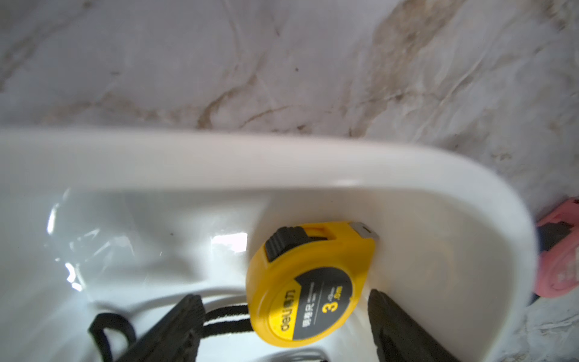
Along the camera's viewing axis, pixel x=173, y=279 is 10.2 centimetres out.
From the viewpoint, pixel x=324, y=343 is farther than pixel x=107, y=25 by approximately 8.1 centimetres.
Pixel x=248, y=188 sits 9.2 centimetres from the camera.
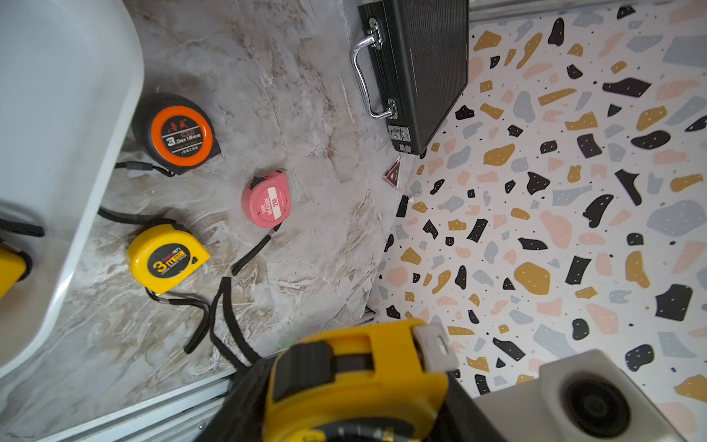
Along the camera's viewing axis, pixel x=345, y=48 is 33.2 centimetres out.
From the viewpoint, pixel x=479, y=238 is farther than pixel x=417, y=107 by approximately 16.6 centimetres.
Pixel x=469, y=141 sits 57.3 centimetres from the camera.
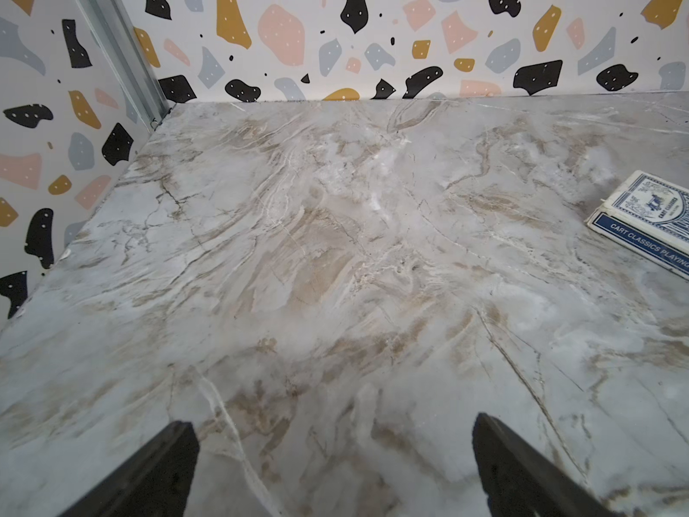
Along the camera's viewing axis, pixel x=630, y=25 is 35.7 centimetres out.
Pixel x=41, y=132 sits 28.7 centimetres from the camera.
